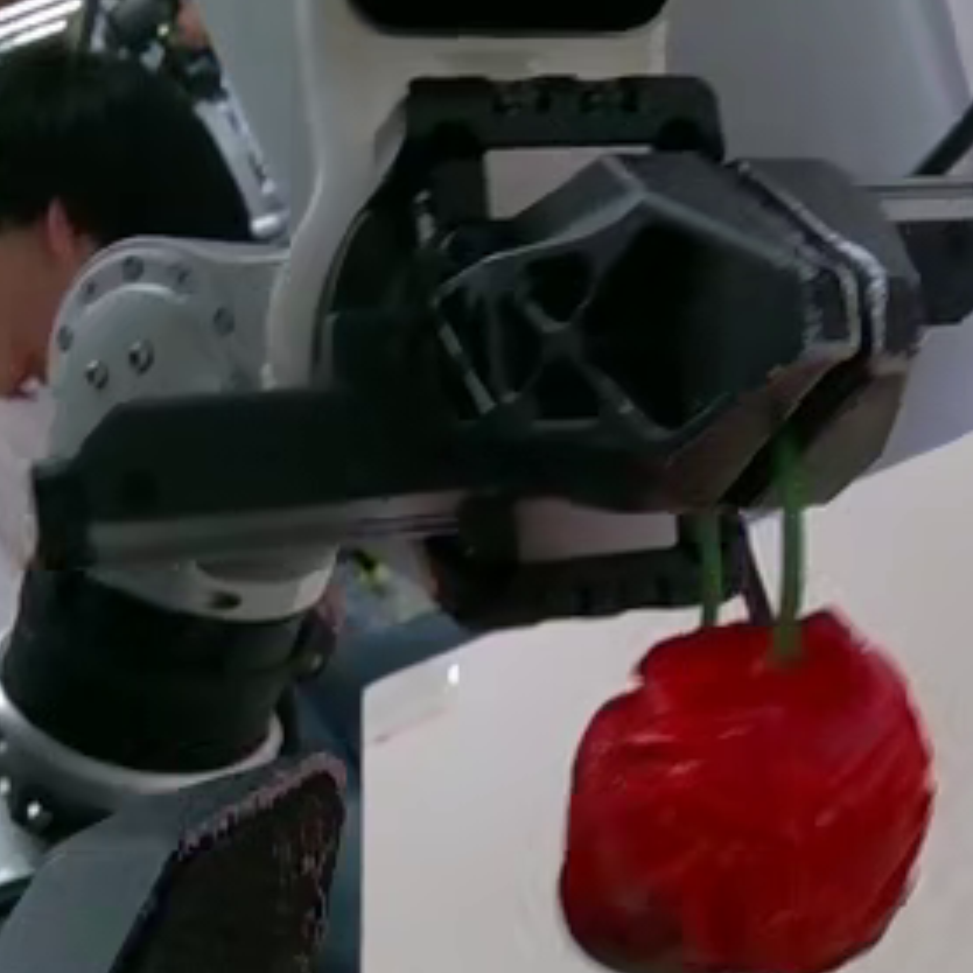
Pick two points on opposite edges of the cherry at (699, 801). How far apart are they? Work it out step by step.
True size ≈ 3.7 cm
Edge pixels: (557, 885), (904, 681)
Size in the image = √((904 - 557)² + (885 - 681)²) = 403 px
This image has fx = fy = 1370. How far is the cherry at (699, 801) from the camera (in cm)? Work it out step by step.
Depth = focal length × true size / size in the image = 1370 × 3.7 / 403 = 12.6 cm
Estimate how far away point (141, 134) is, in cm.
89.1
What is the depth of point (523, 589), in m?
0.166
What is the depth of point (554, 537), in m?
0.158
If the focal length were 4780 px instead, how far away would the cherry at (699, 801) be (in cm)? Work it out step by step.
Depth = focal length × true size / size in the image = 4780 × 3.7 / 403 = 43.9 cm
